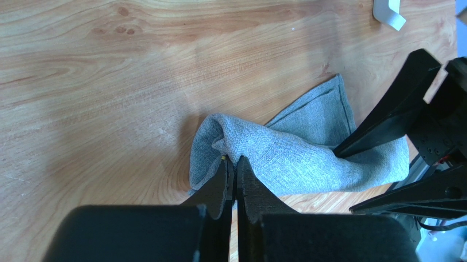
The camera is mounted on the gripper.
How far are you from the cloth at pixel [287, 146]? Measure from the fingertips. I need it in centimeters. 5.0 cm
